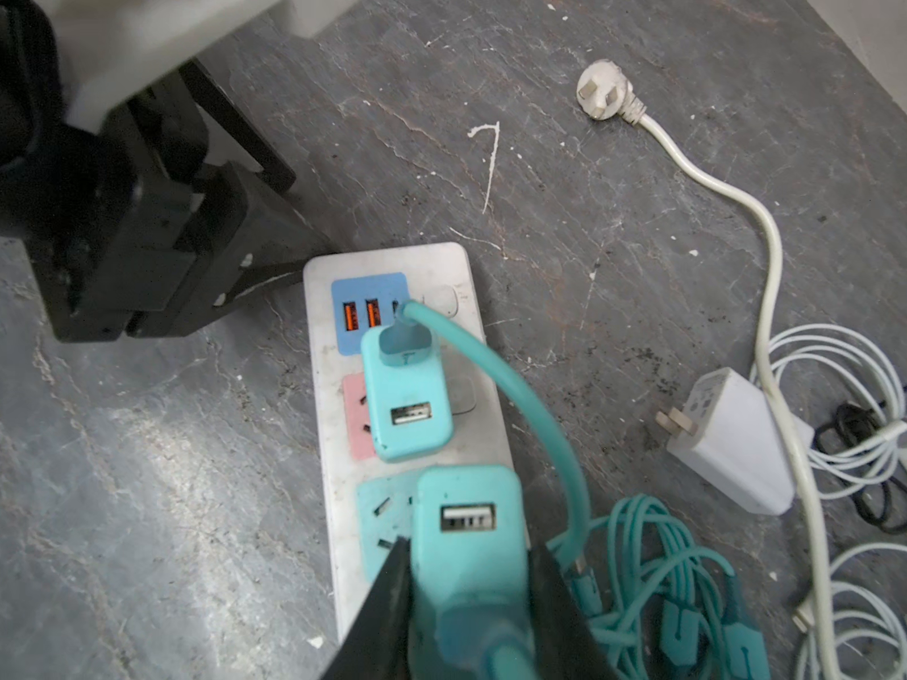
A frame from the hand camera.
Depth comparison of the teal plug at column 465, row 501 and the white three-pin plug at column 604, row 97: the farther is the white three-pin plug.
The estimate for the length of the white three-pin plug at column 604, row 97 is 5 centimetres.
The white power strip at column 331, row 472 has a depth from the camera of 15 centimetres.
